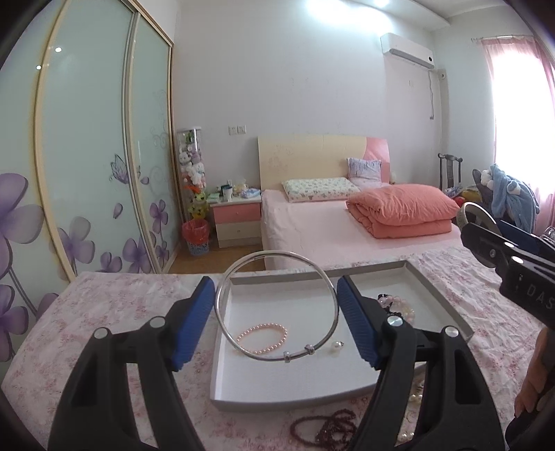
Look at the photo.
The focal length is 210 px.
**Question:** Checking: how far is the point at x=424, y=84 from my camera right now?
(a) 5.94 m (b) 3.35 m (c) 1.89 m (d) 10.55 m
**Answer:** c

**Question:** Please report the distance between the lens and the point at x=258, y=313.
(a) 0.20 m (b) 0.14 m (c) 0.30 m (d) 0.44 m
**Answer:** c

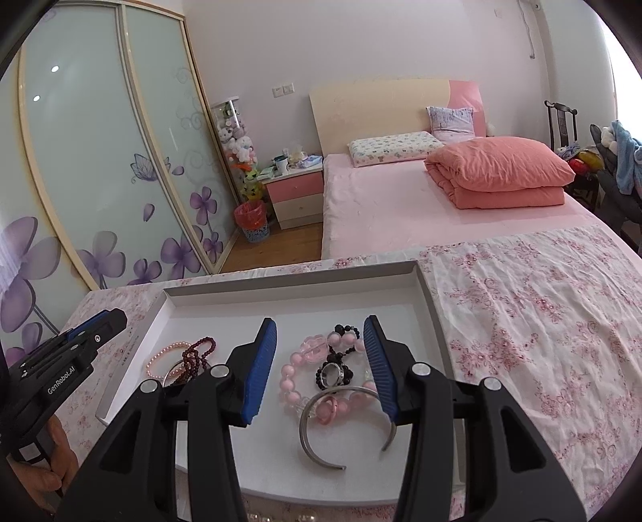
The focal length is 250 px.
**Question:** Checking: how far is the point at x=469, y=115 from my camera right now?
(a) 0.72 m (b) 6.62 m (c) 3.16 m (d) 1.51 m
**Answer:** d

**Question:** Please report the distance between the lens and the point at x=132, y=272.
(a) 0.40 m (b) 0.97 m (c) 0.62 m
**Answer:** b

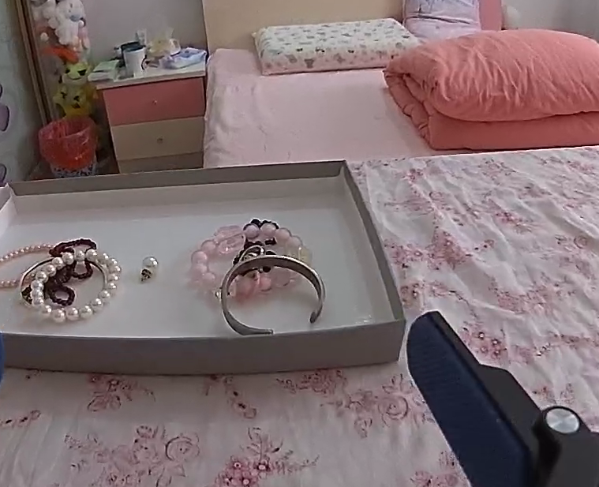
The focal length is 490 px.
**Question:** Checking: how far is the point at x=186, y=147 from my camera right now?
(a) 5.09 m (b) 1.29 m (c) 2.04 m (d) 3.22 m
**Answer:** c

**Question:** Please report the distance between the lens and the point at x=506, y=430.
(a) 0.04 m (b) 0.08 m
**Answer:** b

